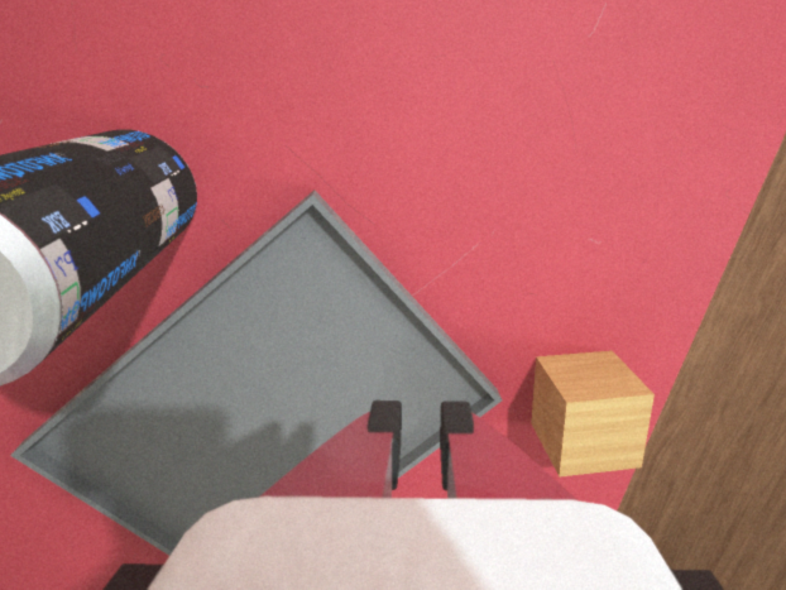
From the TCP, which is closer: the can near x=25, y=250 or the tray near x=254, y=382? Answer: can
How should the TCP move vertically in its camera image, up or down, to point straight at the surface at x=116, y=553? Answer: down
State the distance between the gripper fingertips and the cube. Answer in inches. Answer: 6.3
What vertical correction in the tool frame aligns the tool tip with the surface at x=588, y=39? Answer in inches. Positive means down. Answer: -4.9
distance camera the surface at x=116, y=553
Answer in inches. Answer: 12.5
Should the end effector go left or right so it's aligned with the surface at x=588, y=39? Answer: right
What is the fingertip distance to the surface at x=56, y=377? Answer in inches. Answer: 9.2
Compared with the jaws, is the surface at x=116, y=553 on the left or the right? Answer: left
